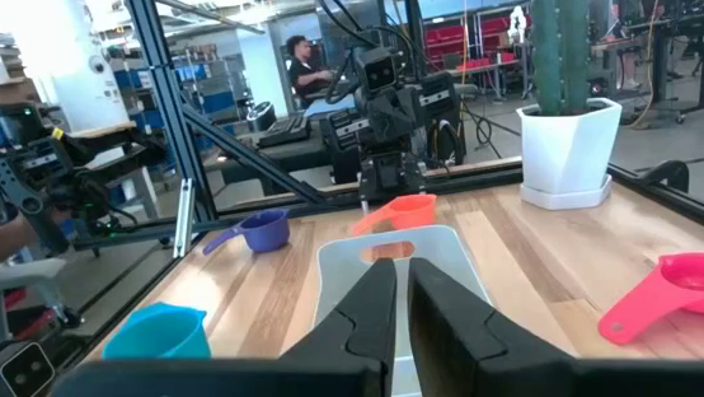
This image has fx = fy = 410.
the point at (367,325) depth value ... 3 in.
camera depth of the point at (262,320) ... 18 in.
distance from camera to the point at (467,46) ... 148 in.
